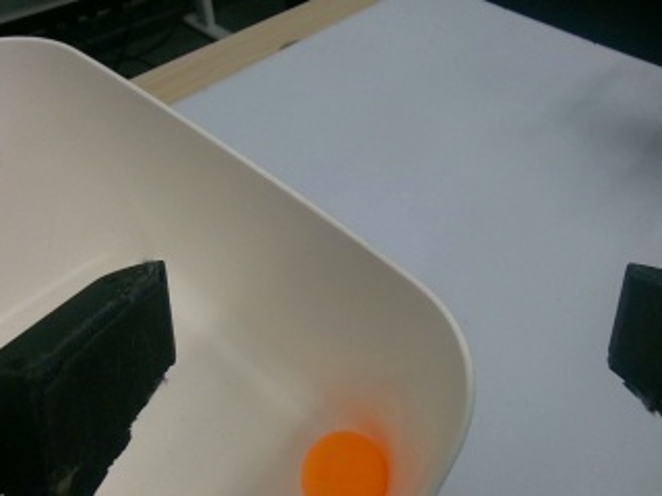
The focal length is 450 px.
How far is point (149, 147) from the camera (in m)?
0.204
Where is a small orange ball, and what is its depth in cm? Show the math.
Location: (344, 463)
Endpoints: (305, 463), (385, 463)
Span in the image = 385 - 305 = 80 px
Real span ≈ 3.9 cm
Distance = focal length * real span / span in the image = 450 * 3.9 / 80 = 21.9 cm
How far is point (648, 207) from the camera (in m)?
0.385
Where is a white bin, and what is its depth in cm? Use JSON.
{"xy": [323, 350], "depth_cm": 21.4}
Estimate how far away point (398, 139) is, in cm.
42.9
